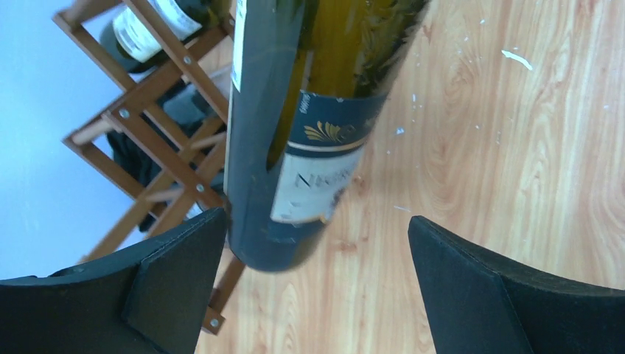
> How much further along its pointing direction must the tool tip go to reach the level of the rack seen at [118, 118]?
14.7 centimetres
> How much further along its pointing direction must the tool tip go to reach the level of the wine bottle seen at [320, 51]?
2.5 centimetres
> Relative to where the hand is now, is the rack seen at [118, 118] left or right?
Left
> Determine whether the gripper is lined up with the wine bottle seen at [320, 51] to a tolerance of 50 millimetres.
No
